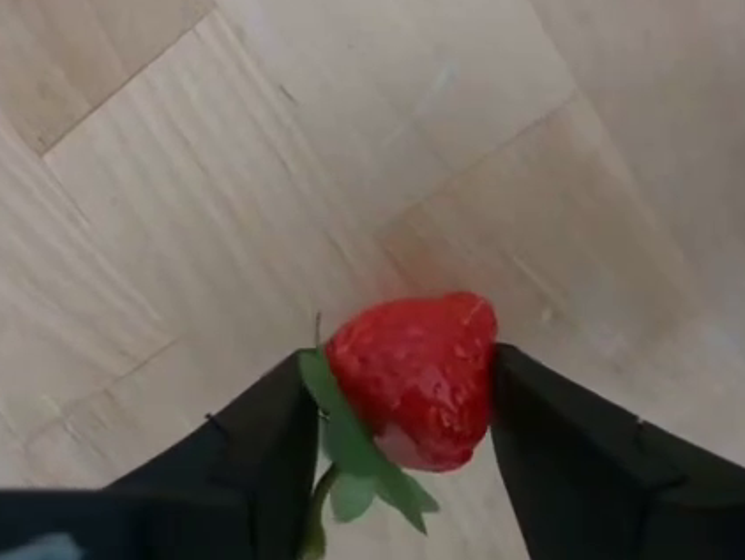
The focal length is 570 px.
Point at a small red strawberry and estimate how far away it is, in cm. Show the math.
Position in the image: (408, 352)
Opposite edges: (406, 298), (427, 470)
Size in the image = √((427 - 406)² + (470 - 298)²) = 173 px
Actual size ≈ 3.0 cm
Depth = focal length × actual size / size in the image = 570 × 3.0 / 173 = 9.9 cm
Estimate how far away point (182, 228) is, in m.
0.119
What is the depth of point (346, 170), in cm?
11.3
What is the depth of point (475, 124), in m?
0.110
